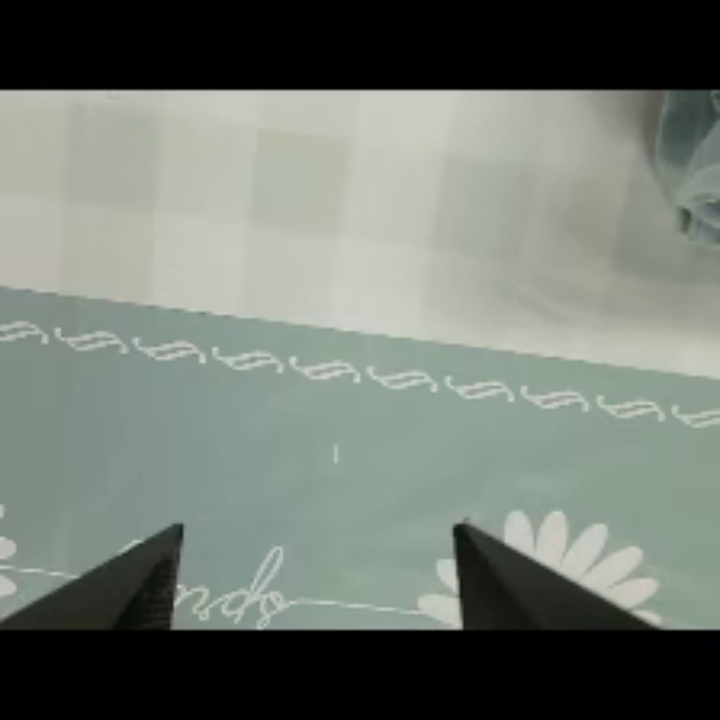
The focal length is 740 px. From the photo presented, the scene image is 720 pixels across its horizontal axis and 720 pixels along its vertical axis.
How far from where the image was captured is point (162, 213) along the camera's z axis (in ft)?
1.045

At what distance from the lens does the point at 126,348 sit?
0.332 m

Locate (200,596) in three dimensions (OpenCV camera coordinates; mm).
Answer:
(-55, 96, 362)

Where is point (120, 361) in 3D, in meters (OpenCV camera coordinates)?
(-0.087, -0.018, 0.334)

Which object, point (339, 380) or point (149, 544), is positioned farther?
point (339, 380)

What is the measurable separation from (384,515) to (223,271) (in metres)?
0.136

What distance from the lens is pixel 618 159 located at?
1.031ft

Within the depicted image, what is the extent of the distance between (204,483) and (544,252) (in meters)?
0.187

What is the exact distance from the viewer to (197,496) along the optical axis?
0.349m

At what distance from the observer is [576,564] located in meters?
0.356

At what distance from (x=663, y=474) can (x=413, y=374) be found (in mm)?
128

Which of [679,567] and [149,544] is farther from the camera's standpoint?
[679,567]

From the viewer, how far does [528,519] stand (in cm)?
35.1

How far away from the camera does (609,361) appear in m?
0.334

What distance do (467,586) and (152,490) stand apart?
20.0 centimetres

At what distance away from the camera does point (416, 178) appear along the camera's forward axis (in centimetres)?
31.5

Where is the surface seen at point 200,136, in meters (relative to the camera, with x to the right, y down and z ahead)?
(-0.047, -0.111, 0.311)

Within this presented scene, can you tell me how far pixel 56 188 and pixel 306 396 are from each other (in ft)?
0.462

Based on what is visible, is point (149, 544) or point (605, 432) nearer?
point (149, 544)

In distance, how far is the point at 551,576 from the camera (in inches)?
6.18

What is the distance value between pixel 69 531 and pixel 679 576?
29.6 centimetres
